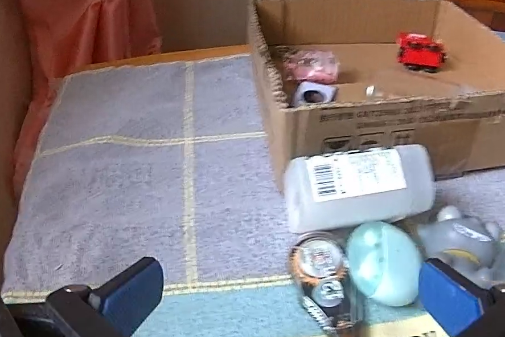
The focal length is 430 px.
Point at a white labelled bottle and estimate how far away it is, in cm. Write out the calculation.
Position in the image: (389, 184)
Opposite edges: (354, 150), (363, 222)
Span in the image = sqrt((363 - 354)^2 + (222 - 150)^2) = 73 px
Physical span: about 4.3 cm
Depth = focal length * physical span / span in the image = 430 * 4.3 / 73 = 25.3 cm
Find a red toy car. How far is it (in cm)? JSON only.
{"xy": [421, 53], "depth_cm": 44.1}
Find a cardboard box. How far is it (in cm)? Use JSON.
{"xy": [493, 110], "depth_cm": 29.7}
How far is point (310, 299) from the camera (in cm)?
23.8
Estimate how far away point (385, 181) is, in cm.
24.5
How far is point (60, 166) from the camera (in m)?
0.32
